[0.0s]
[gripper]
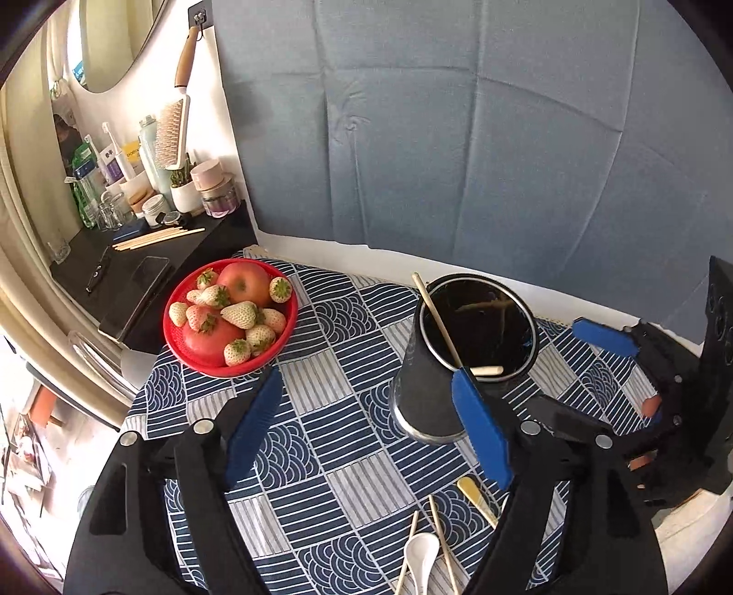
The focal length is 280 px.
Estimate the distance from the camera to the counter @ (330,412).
about 12.3 inches

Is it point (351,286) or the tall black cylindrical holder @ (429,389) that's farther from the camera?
point (351,286)

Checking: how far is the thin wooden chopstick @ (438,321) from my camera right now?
about 8.5 inches

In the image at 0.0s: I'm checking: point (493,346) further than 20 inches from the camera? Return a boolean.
false

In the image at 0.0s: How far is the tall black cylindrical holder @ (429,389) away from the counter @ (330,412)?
about 6.0 inches

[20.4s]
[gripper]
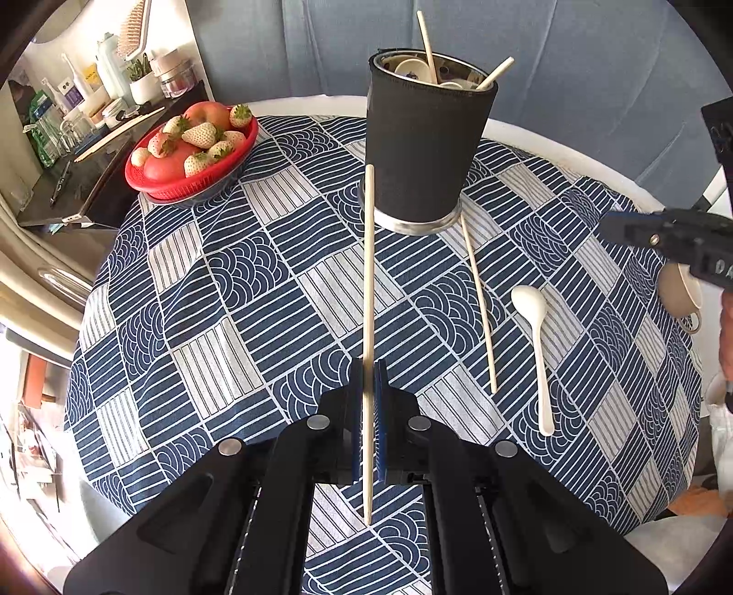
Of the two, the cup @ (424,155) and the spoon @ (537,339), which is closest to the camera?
the cup

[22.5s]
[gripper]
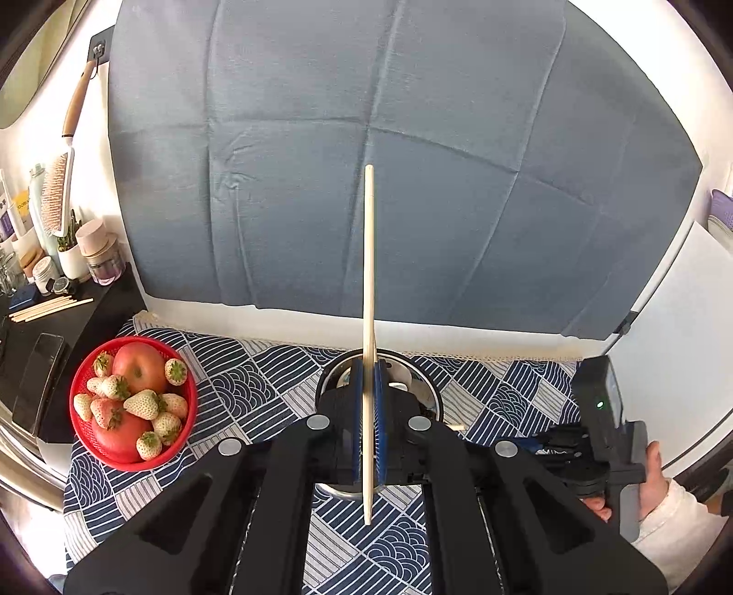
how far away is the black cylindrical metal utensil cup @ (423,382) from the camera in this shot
about 9.4 inches

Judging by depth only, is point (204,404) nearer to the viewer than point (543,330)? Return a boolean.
true

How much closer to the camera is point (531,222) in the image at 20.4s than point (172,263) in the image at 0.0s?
3.4 inches

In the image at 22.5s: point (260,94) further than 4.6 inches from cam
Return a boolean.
true

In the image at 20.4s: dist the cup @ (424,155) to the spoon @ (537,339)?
about 7.7 inches

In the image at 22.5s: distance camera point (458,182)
about 12.8 inches

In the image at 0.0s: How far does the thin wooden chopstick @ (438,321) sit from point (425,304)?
about 0.7 inches

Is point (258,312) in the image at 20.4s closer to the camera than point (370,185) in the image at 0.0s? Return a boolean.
true

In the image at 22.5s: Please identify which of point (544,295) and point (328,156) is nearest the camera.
point (328,156)

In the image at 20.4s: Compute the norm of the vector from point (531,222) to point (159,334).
about 17.4 inches

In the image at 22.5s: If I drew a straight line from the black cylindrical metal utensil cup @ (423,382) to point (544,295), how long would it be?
about 15.2 inches

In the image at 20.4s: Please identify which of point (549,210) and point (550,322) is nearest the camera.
point (550,322)

